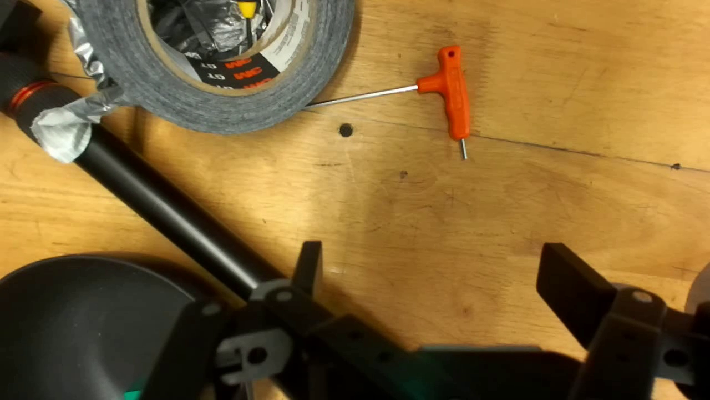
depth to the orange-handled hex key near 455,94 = 25.9 cm
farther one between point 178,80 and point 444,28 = point 444,28
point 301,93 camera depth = 23.0 cm
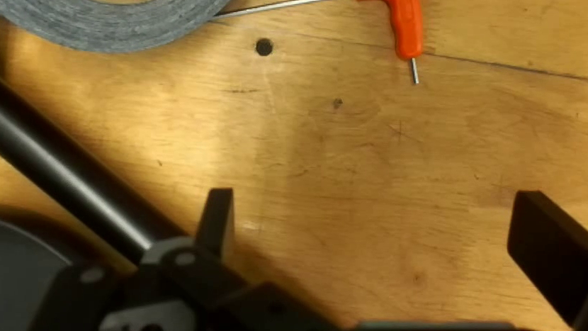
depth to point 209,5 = 22.8 cm
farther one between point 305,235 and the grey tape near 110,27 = point 305,235
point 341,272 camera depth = 29.1 cm
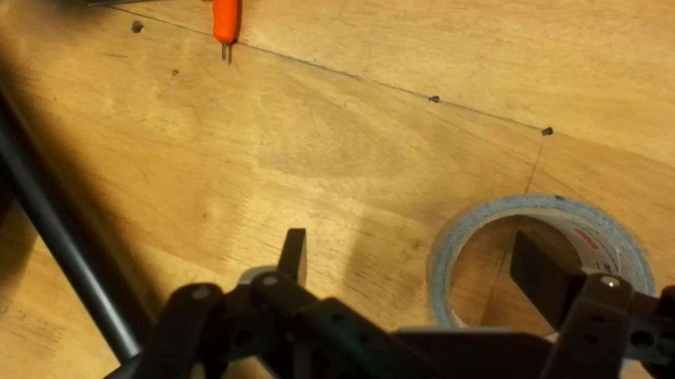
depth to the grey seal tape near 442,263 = 18.8 cm
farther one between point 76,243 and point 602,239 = point 76,243
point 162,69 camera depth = 27.9 cm
